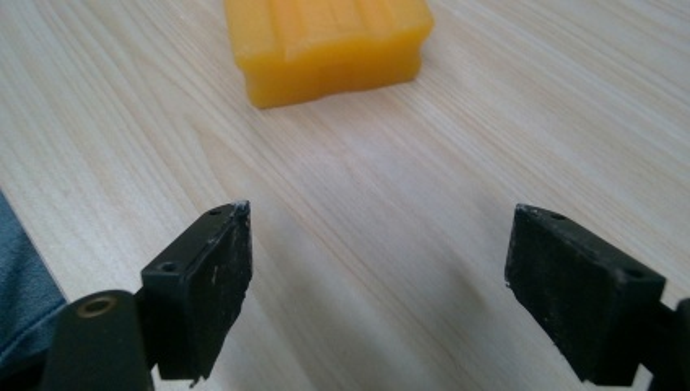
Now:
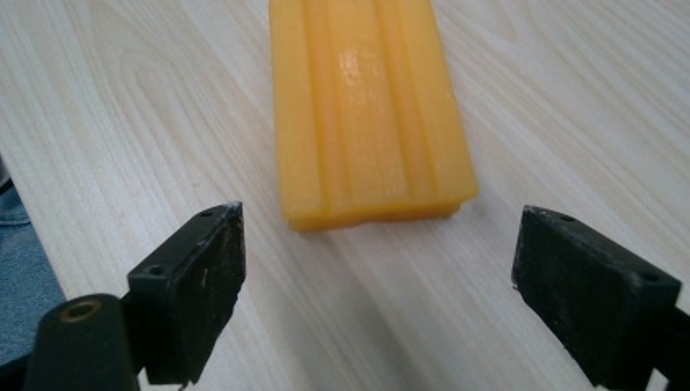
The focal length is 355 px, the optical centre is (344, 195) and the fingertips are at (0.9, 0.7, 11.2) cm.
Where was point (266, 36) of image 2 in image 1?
out of view
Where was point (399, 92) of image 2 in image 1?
out of view
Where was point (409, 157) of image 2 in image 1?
out of view
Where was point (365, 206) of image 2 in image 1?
[321, 43]
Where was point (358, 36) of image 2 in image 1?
out of view
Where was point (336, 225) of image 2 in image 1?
[297, 88]
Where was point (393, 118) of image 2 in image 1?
out of view
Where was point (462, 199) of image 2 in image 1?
[419, 36]
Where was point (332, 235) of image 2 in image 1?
[297, 110]
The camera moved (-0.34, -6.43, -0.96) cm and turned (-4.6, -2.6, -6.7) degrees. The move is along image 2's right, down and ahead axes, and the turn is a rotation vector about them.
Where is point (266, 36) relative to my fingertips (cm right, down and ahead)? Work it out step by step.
Match in image 1: out of view, so can't triangulate
Depth by eye ≈ 18.1 cm
Right of the camera = (x − centre x) × depth / focal length = (266 − 344) × 18.1 / 355 = -4.0 cm
Down from the camera = (y − centre y) × depth / focal length = (36 − 195) × 18.1 / 355 = -8.1 cm
Offset = (right, down, depth) − fingertips = (-4.0, -8.1, 18.1) − (0.9, 0.7, 11.2) = (-4.9, -8.8, 6.9) cm
Is that point where the fingertips would close? no
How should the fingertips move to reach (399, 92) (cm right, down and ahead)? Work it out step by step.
Match in image 1: out of view, so can't triangulate
Depth by eye ≈ 13.7 cm
Right of the camera = (x − centre x) × depth / focal length = (399 − 344) × 13.7 / 355 = 2.1 cm
Down from the camera = (y − centre y) × depth / focal length = (92 − 195) × 13.7 / 355 = -4.0 cm
Offset = (right, down, depth) − fingertips = (2.1, -4.0, 13.7) − (0.9, 0.7, 11.2) = (1.2, -4.7, 2.5) cm
Is that point where the fingertips would close? no
